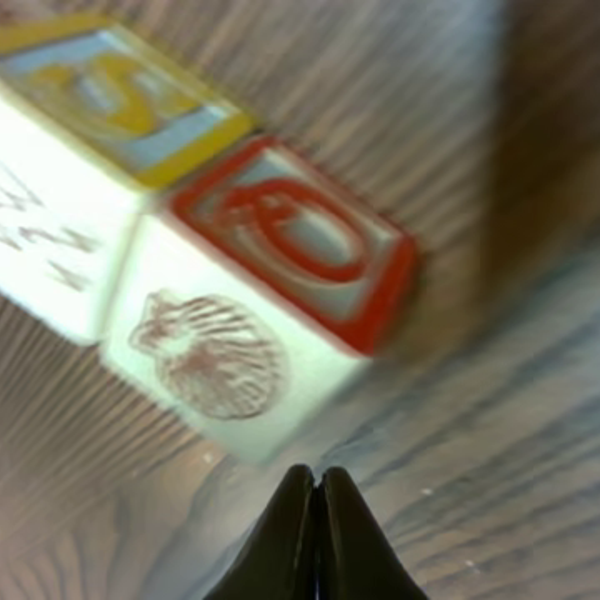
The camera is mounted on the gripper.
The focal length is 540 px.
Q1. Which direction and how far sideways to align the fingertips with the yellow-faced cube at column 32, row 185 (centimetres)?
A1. About 3.5 centimetres left.

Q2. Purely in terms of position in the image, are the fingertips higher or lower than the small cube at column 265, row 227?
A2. The fingertips are lower in the image.

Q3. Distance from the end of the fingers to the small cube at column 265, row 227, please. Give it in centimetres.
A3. The fingertips are 5.0 centimetres from the small cube at column 265, row 227.

